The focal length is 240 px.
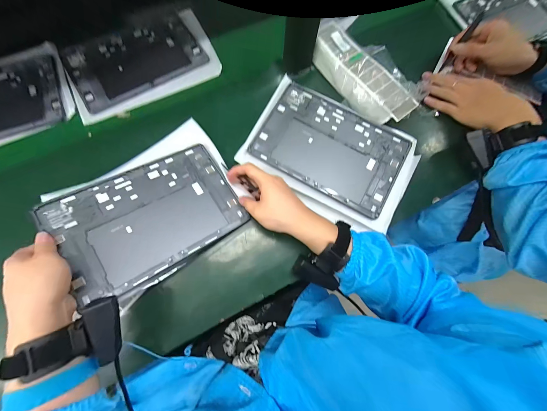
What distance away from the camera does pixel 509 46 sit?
455 mm

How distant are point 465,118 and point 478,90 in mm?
47

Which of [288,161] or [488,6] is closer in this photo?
[288,161]

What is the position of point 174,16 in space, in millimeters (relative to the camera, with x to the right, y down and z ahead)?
(-220, -421, 526)

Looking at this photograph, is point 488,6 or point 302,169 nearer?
point 302,169

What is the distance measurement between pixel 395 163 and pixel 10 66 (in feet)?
2.524

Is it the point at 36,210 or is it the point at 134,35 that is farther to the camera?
the point at 134,35

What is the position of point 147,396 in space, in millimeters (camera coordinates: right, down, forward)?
(-216, 327, 403)

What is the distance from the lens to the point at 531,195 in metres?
0.356

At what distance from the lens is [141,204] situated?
36.5cm

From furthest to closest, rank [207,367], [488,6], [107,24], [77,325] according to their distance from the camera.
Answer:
[488,6]
[107,24]
[207,367]
[77,325]

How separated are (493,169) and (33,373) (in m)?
0.665

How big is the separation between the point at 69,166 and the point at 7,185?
8.7 cm

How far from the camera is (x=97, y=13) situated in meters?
0.493

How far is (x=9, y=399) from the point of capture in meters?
0.216

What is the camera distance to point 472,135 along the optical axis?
1.348ft

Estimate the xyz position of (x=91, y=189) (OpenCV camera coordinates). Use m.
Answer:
(-0.274, -0.024, 0.355)

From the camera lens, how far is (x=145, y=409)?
38.6 centimetres

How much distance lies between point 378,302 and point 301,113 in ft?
1.128

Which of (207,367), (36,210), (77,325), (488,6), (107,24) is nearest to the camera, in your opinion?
(77,325)

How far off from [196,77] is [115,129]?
18.9cm

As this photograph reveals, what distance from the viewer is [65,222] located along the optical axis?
1.074 feet

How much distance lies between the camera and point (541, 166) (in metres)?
0.354
